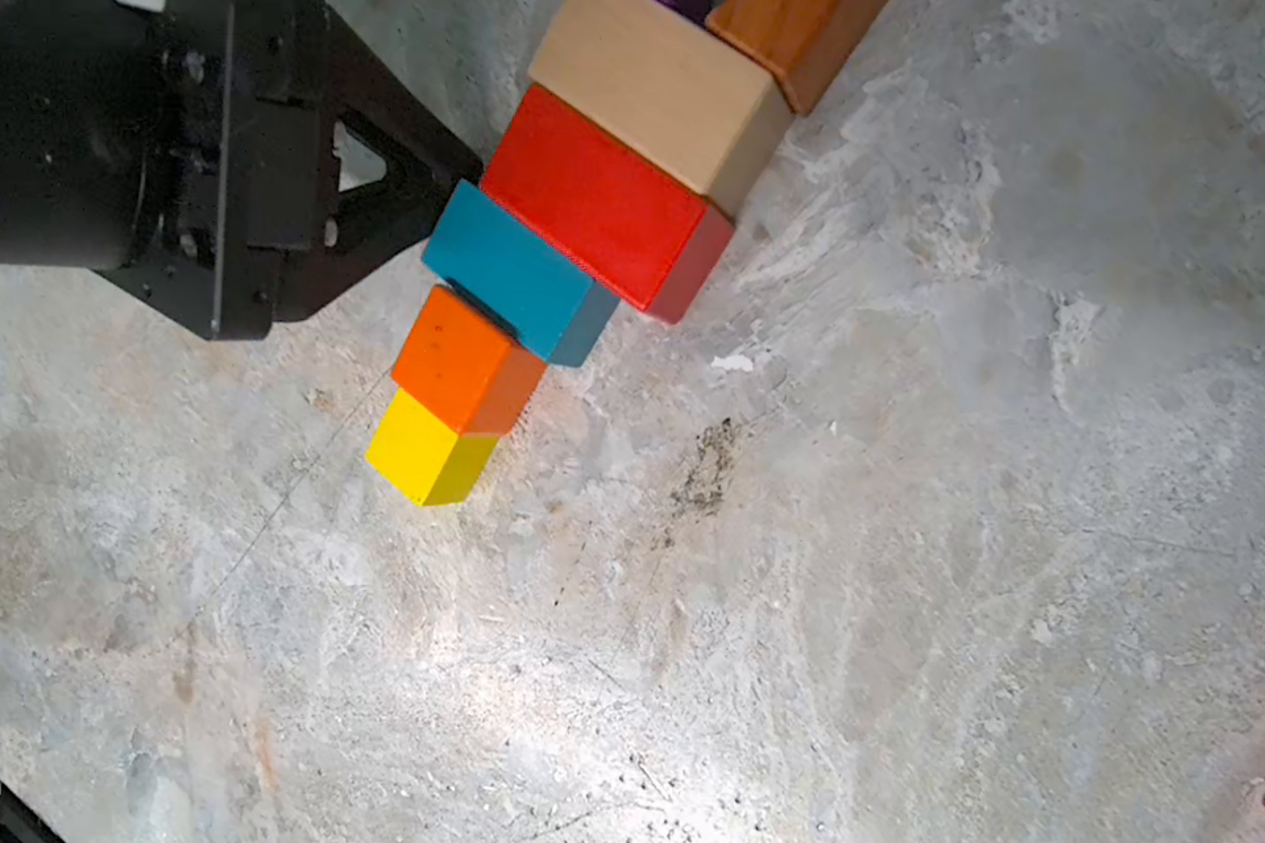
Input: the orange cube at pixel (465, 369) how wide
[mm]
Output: 38 millimeters.
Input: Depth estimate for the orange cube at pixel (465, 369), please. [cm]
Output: 24.9 centimeters.
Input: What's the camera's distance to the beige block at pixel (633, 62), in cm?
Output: 22.3 centimeters.
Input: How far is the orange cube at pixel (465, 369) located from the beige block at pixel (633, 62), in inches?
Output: 3.3 inches.
